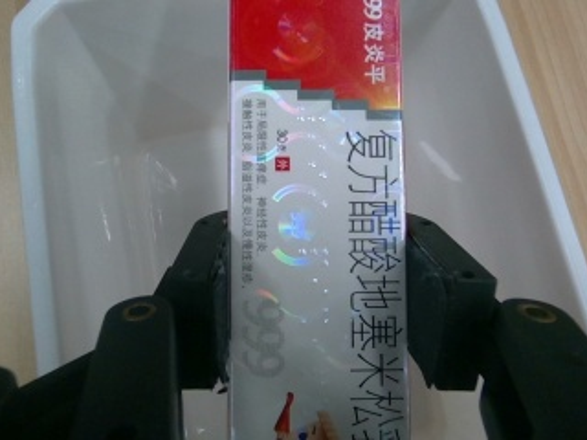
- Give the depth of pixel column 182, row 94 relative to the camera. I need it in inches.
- Approximately 8.3 in
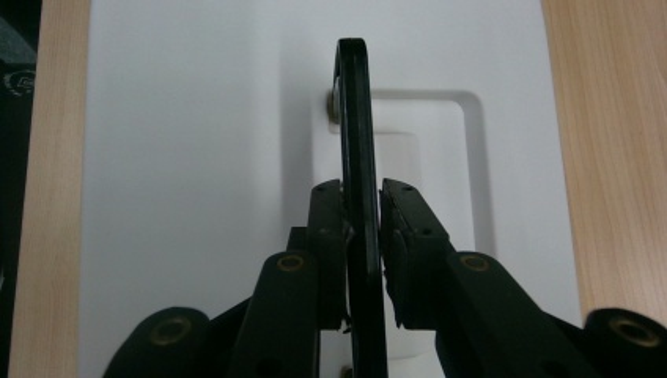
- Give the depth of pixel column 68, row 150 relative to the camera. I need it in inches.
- Approximately 10.0 in
